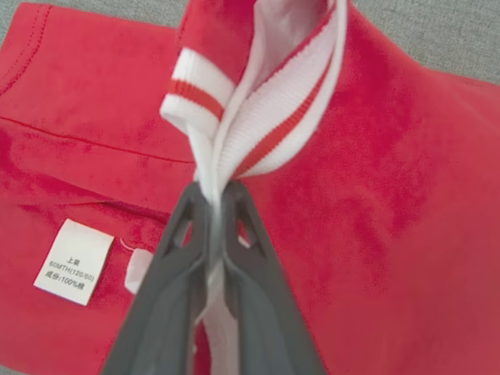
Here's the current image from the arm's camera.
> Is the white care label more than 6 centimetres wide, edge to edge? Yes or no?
no
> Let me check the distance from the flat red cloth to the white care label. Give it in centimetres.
15
